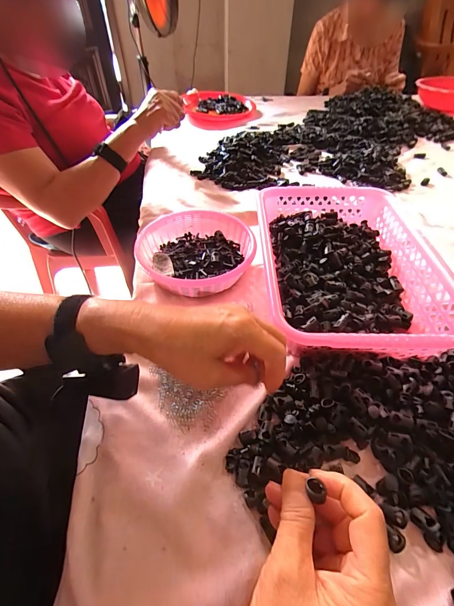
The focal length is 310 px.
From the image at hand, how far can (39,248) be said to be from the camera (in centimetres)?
80.0

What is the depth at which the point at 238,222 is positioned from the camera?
1.547ft

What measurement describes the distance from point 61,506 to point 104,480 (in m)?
0.045

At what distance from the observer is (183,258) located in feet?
1.522

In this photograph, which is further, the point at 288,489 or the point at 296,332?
the point at 296,332

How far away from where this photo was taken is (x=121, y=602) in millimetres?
230

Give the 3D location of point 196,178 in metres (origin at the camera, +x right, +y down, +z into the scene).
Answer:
(-0.069, -0.285, 0.674)

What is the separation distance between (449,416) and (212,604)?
251 mm

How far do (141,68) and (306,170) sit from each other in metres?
1.460

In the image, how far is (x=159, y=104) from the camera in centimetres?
55.8

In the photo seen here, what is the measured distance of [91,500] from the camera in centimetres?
28.2

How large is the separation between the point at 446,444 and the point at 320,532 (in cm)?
14.8

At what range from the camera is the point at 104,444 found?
1.015 ft

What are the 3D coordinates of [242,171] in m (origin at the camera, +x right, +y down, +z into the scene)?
(0.034, -0.291, 0.654)

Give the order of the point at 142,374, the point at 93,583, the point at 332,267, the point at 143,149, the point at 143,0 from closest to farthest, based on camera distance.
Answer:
the point at 93,583 → the point at 142,374 → the point at 332,267 → the point at 143,149 → the point at 143,0

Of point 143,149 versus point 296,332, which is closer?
point 296,332

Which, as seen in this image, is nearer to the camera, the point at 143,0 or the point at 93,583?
the point at 93,583

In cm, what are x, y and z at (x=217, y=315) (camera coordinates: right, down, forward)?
(-0.8, 0.9, 25.6)

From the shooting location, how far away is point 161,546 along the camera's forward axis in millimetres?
252

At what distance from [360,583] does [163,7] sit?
1878 mm

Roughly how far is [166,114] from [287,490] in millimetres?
622

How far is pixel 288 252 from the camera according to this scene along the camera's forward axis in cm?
44.5

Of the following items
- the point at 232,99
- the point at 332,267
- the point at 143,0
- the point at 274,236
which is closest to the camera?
the point at 332,267
